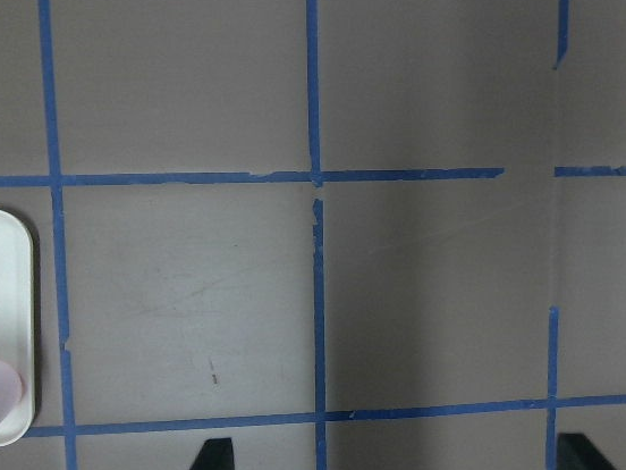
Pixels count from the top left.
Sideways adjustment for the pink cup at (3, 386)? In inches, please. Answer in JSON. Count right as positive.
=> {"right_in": -12.7}
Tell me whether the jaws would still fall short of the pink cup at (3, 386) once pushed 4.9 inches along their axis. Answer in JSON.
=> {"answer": true}
